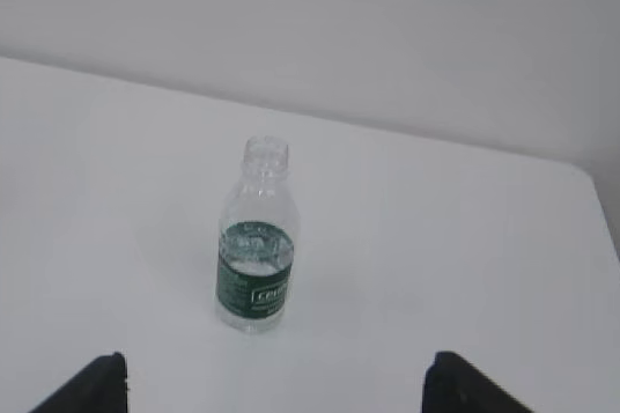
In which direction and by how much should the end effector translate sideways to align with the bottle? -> Probably 0.005 metres left.
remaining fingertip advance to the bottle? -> 0.268 metres more.
